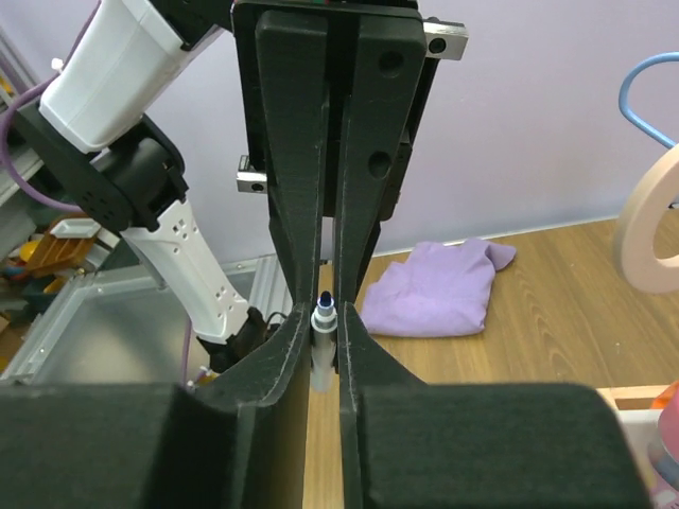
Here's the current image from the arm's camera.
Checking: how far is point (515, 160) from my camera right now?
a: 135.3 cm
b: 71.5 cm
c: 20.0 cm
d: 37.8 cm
b

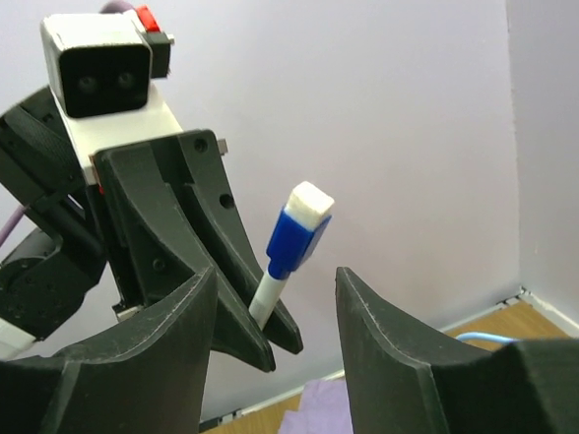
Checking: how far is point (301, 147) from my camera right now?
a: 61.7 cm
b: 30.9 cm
a

